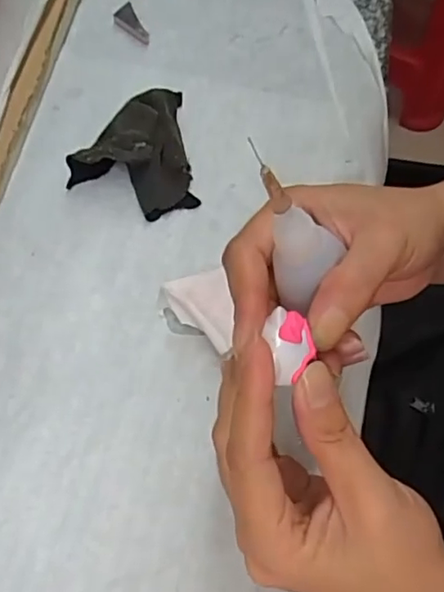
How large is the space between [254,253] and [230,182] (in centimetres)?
16.4

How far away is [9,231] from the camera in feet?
1.15

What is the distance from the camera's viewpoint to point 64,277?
338mm

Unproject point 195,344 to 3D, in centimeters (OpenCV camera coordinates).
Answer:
(-1.4, 2.7, 31.8)

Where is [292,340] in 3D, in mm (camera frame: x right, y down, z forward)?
(24, 15, 194)

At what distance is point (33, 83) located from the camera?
0.38 metres

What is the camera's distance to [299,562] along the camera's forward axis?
18.7cm

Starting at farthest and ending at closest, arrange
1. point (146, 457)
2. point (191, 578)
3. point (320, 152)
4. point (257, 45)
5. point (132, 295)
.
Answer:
point (257, 45), point (320, 152), point (132, 295), point (146, 457), point (191, 578)

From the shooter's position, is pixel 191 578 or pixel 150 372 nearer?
pixel 191 578

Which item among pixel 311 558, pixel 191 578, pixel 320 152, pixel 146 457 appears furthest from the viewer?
pixel 320 152

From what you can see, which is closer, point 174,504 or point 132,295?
point 174,504

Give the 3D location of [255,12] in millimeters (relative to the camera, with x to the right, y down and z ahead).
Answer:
(25, -208, 431)

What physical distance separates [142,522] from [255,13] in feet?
1.17

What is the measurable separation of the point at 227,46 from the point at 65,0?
4.49 inches

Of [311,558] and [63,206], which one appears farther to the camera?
[63,206]

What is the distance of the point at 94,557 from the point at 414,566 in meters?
0.15

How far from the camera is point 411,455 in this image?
0.36m

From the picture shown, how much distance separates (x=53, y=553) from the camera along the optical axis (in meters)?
0.27

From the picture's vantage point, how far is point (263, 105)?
392 mm

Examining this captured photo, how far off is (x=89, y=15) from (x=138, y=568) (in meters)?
0.37

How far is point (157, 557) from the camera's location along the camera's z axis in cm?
27.0

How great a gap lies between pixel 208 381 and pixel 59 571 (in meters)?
0.11

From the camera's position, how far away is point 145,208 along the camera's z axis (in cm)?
35.0
